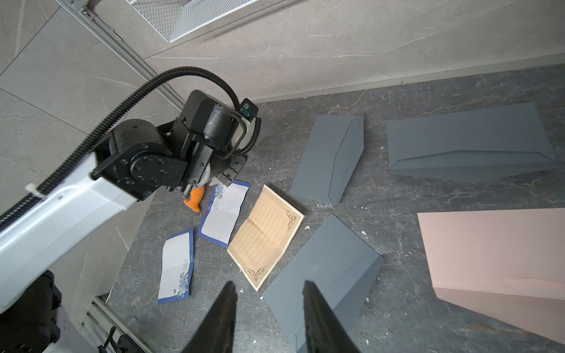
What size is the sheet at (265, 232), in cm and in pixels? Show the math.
Physical size: about 18.5 cm
Edges: (242, 272), (285, 200)
Apparent size = sqrt((285 - 242)^2 + (272 - 200)^2) = 84 px
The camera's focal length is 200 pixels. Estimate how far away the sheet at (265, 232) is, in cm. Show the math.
Distance from the camera = focal length * physical size / apparent size = 200 * 18.5 / 84 = 44.0 cm
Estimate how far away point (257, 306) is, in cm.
41.4
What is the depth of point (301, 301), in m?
0.383
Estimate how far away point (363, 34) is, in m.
0.427
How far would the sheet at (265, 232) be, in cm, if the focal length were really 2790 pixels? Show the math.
Distance from the camera = focal length * physical size / apparent size = 2790 * 18.5 / 84 = 614.5 cm
